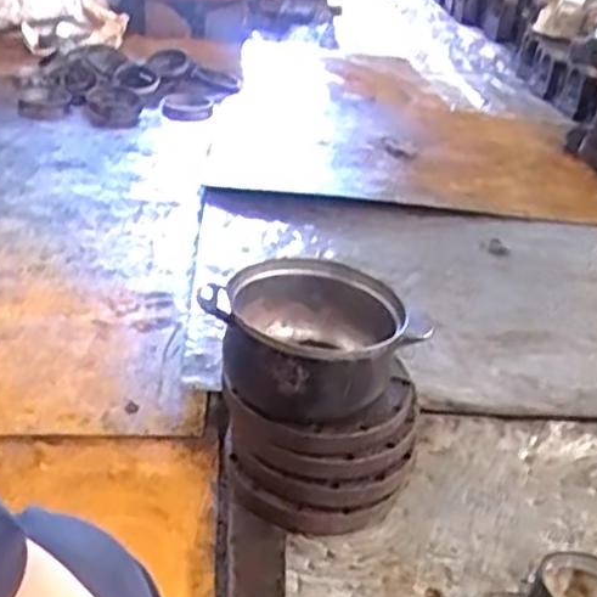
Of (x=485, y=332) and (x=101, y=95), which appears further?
(x=101, y=95)

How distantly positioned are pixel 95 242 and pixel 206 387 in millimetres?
623

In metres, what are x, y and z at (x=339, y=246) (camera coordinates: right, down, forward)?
(0.093, -0.117, 1.884)

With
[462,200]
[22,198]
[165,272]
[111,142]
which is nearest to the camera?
[165,272]

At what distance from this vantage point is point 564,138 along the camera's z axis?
265.7 centimetres

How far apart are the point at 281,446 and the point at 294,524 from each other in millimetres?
110

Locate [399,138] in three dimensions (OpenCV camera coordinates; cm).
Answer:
(30.8, -48.9, 256.3)

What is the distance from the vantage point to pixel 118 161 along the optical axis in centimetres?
231.5

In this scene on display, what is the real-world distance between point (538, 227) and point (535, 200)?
1.281ft

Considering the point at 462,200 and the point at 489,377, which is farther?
the point at 462,200

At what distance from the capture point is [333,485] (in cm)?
102.9

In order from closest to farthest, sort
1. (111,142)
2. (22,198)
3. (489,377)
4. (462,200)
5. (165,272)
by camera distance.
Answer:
(489,377) → (165,272) → (22,198) → (462,200) → (111,142)

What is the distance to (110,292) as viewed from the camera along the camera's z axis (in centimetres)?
160.7

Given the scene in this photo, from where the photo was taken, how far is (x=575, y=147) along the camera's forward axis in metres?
2.59

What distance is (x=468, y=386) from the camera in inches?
55.35

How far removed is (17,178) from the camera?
1963mm

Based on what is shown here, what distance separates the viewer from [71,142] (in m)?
2.31

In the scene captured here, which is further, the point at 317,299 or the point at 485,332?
the point at 485,332

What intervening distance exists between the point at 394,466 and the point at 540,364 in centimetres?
52.8

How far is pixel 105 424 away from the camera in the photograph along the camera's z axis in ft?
4.10

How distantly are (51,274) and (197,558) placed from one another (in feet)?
2.62

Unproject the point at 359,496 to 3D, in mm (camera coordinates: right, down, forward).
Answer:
(77, 250, 1042)

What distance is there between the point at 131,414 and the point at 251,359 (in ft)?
1.18
